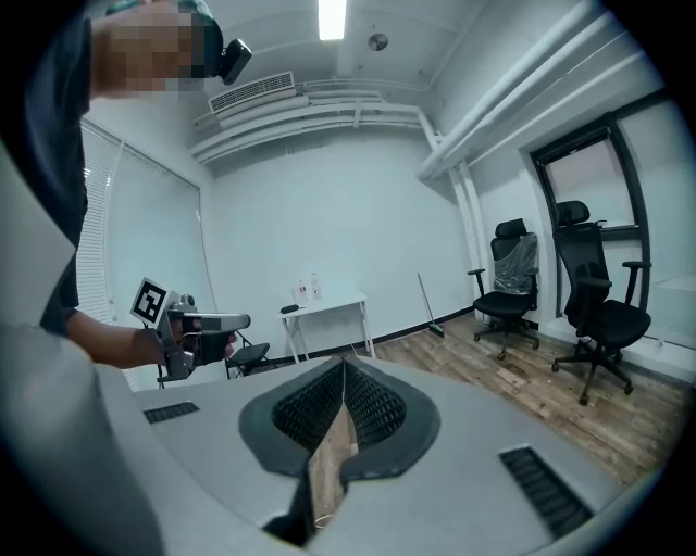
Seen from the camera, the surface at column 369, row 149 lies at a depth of 6.3 ft.
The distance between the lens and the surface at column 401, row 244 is 6.6 ft.
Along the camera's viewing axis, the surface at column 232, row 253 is 6.0 ft out.
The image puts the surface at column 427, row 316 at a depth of 6.8 ft.
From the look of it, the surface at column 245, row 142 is 4.8 ft from the camera.
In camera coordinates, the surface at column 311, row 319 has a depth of 6.4 ft.
